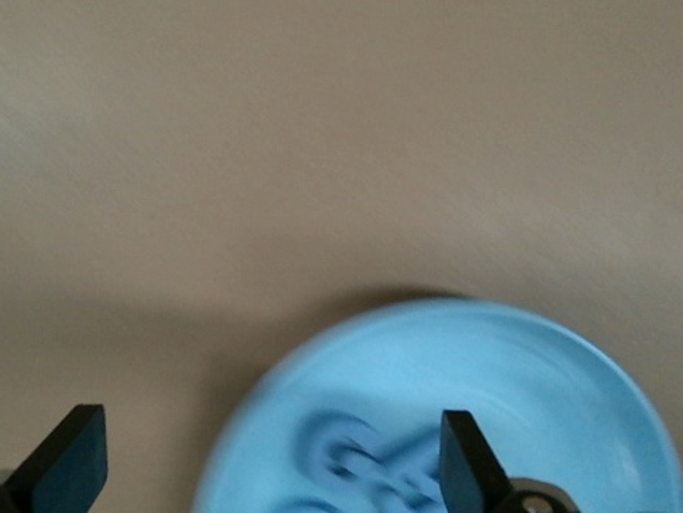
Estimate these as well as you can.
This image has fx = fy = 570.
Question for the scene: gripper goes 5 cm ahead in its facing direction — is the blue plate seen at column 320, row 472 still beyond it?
Yes
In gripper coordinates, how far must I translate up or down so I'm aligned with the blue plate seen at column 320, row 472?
4.7 cm down
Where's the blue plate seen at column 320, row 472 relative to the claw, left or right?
right
